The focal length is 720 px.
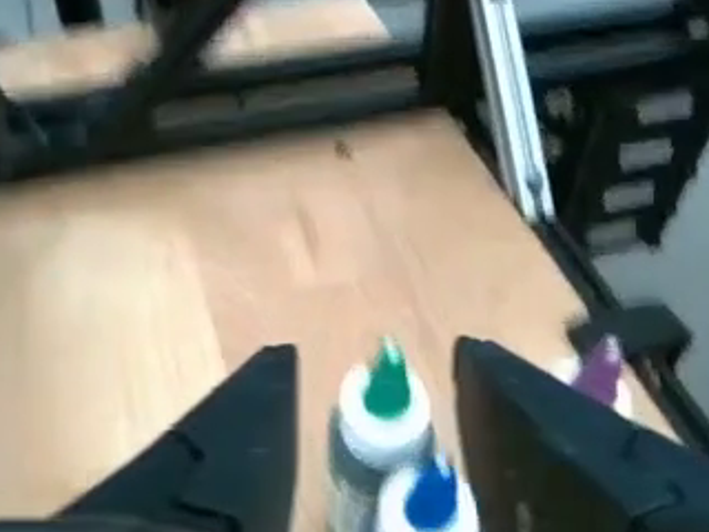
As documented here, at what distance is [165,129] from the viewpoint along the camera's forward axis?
1.448 feet

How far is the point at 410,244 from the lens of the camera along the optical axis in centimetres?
40.1

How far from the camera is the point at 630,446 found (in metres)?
0.07

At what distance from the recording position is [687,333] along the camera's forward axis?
360mm

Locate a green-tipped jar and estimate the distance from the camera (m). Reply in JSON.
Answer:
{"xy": [379, 408], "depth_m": 0.214}

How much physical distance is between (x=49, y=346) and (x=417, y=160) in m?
0.24

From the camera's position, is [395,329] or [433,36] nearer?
[395,329]

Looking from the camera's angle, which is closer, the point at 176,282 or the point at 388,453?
the point at 388,453

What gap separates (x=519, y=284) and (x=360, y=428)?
192mm

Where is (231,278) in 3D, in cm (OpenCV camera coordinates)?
(-6.6, 0.6, 37.9)

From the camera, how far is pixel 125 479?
65 millimetres

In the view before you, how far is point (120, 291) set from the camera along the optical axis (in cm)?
37.0

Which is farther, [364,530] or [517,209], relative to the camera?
[517,209]

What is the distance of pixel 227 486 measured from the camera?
64 mm

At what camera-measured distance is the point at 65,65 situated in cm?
51.5

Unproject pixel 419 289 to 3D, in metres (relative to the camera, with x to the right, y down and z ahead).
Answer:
(0.033, 0.012, 0.379)

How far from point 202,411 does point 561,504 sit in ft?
0.13

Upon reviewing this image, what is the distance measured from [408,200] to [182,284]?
14.1 centimetres
